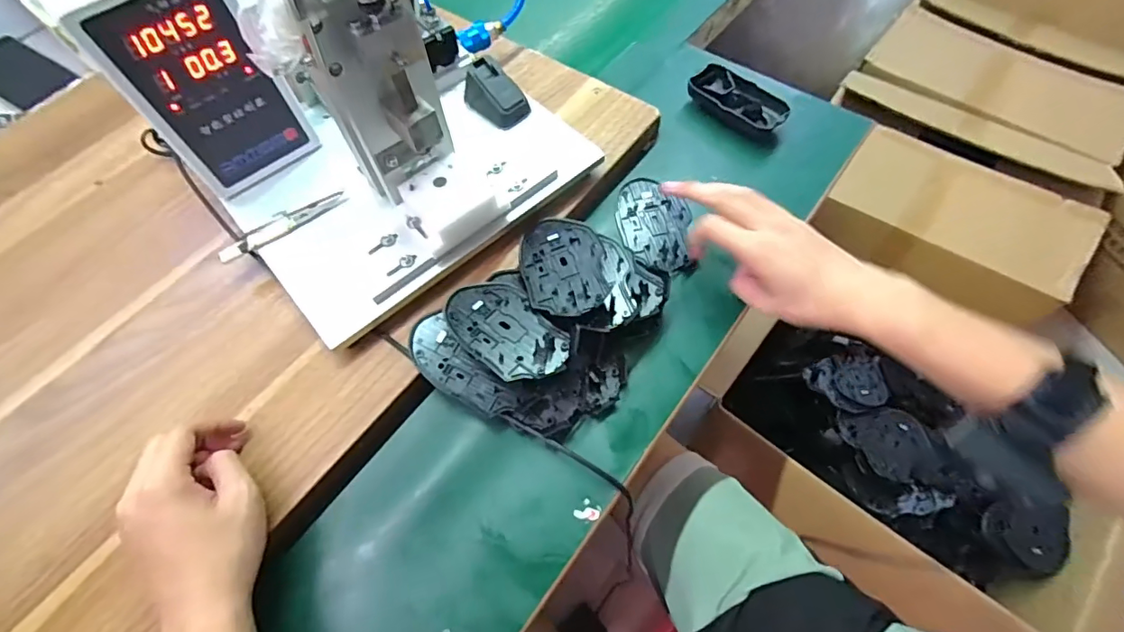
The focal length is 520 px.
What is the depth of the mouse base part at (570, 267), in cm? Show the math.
Opposite edges: (564, 219), (564, 317)
Physical size across the view ≈ 8.6 cm
Size in pixels = 317 - 219 = 98 px
Depth = focal length × physical size / size in pixels = 520 × 8.6 / 98 = 45.6 cm
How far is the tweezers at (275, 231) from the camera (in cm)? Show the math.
Opposite edges: (219, 260), (343, 191)
Physical size across the view ≈ 13.0 cm
Size in pixels = √((343 - 219)² + (260 - 191)²) = 142 px
Depth = focal length × physical size / size in pixels = 520 × 13.0 / 142 = 47.6 cm
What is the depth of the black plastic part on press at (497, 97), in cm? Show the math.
Opposite edges: (468, 67), (518, 122)
Physical size across the view ≈ 7.5 cm
Size in pixels = √((518 - 468)² + (122 - 67)²) = 74 px
Depth = focal length × physical size / size in pixels = 520 × 7.5 / 74 = 52.7 cm
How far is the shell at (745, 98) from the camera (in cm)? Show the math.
Opposite edges: (691, 76), (780, 127)
Physical size across the view ≈ 11.3 cm
Size in pixels = √((780 - 691)² + (127 - 76)²) = 103 px
Depth = focal length × physical size / size in pixels = 520 × 11.3 / 103 = 57.0 cm
